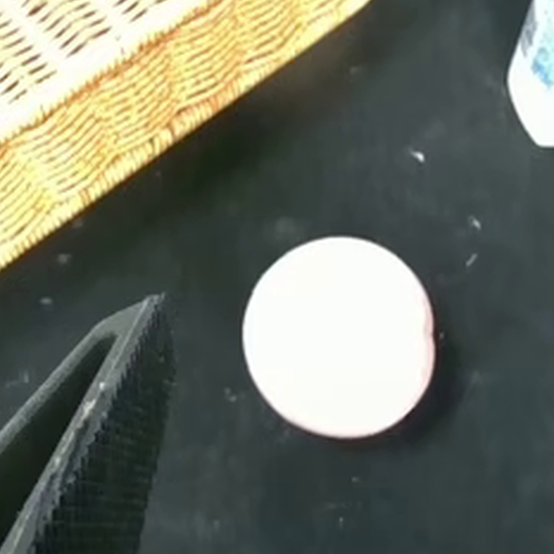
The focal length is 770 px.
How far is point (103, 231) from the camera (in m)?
0.300
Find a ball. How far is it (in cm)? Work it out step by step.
Position in the image: (338, 336)
Endpoints: (338, 236), (338, 438)
Size in pixels = 438 - 236 = 202 px
Actual size ≈ 6.8 cm
Distance from the camera = focal length · actual size / size in pixels = 770 · 6.8 / 202 = 25.9 cm
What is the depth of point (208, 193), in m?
0.308
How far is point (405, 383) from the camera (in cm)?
25.8
